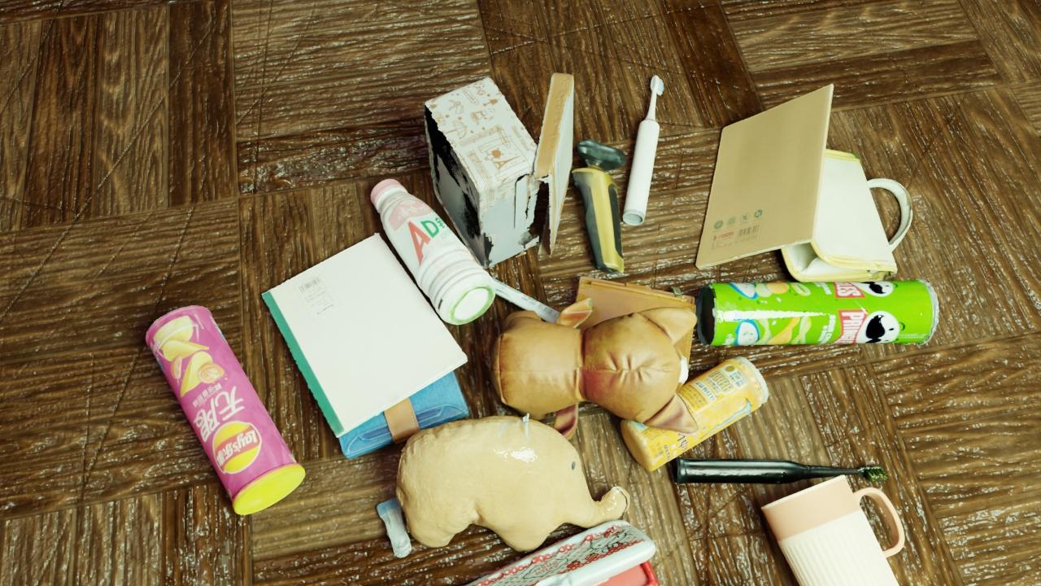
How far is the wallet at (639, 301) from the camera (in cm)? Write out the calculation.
Edges: (578, 285), (694, 311)
Physical size across the view ≈ 12.9 cm
Size in the image = √((694 − 578)² + (311 − 285)²) = 119 px
Focal length ≈ 750 px
Distance from the camera = focal length × physical size ÷ size in the image = 750 × 12.9 ÷ 119 = 81.3 cm
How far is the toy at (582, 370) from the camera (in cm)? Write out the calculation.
Edges: (493, 367), (687, 367)
Physical size across the view ≈ 18.9 cm
Size in the image = 687 − 493 = 194 px
Distance from the camera = focal length × physical size ÷ size in the image = 750 × 18.9 ÷ 194 = 73.1 cm
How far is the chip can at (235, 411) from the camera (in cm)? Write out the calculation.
Edges: (174, 310), (276, 503)
Physical size across the view ≈ 21.8 cm
Size in the image = √((276 − 174)² + (503 − 310)²) = 218 px
Distance from the camera = focal length × physical size ÷ size in the image = 750 × 21.8 ÷ 218 = 75.0 cm
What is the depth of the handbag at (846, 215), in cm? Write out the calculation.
Edges: (846, 152), (846, 281)
Physical size across the view ≈ 15.0 cm
Size in the image = 281 − 152 = 129 px
Distance from the camera = focal length × physical size ÷ size in the image = 750 × 15.0 ÷ 129 = 87.2 cm
